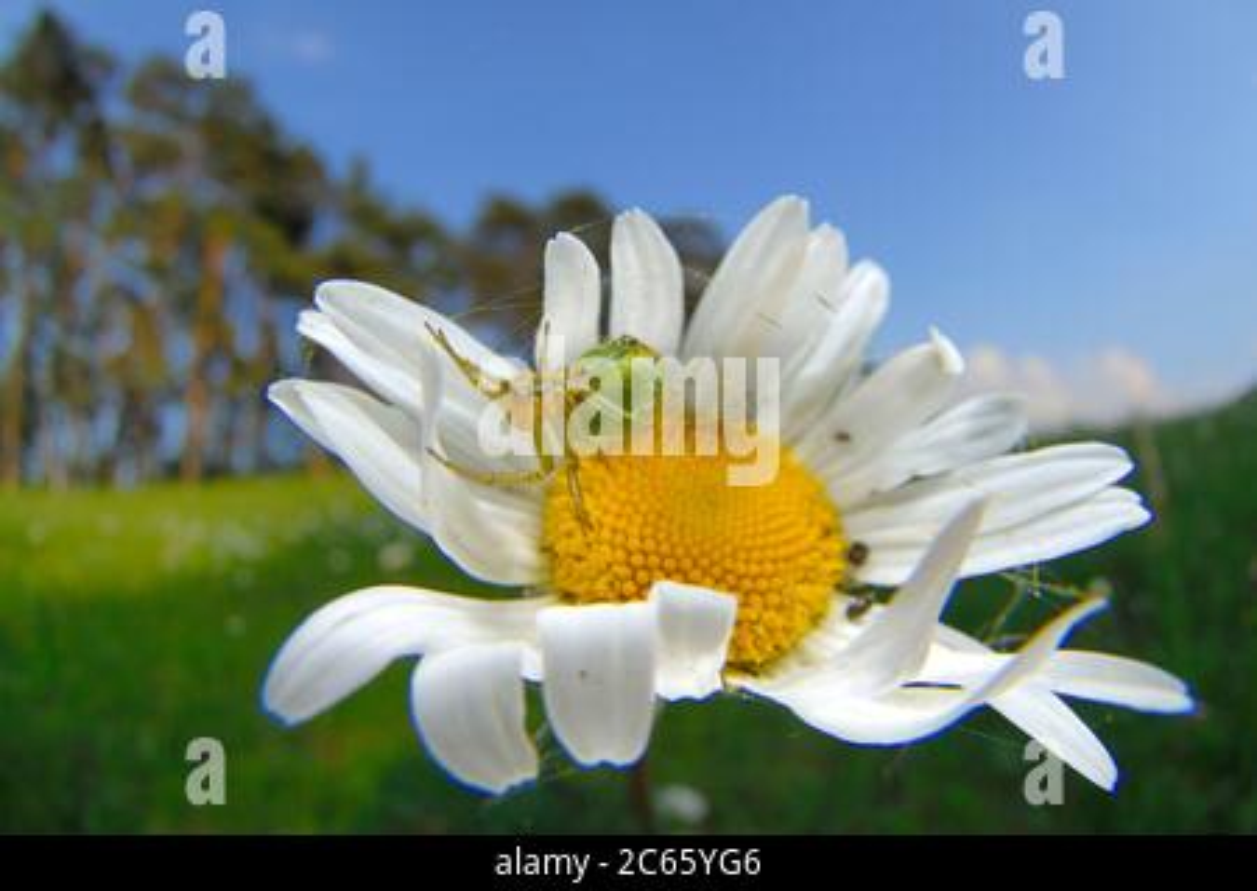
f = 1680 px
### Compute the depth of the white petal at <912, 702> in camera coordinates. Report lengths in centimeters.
~8.0cm.

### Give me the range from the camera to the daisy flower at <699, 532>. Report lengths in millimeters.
~90mm.

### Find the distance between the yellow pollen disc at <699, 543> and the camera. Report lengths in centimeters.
~9.0cm.

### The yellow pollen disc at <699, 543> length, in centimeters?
~1.6cm.

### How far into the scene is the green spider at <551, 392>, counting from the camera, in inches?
~3.5in.

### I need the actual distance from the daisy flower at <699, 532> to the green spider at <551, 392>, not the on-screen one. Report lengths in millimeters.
~11mm.

